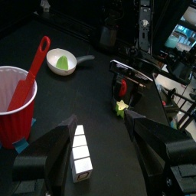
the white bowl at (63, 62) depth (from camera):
466mm
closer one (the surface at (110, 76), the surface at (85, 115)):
the surface at (85, 115)
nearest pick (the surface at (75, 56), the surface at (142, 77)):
the surface at (142, 77)
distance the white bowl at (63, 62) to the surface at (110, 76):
217mm
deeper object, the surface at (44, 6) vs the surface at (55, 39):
the surface at (44, 6)
